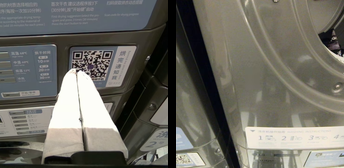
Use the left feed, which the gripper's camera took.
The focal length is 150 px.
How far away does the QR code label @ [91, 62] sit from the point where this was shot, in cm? 23.7 centimetres.
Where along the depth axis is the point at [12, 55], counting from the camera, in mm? 193 millimetres.
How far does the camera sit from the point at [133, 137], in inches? 19.4 inches.
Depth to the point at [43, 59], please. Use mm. 208 millimetres.
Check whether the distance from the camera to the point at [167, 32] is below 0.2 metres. No.
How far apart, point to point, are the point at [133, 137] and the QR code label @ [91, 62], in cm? 35.1 centimetres.
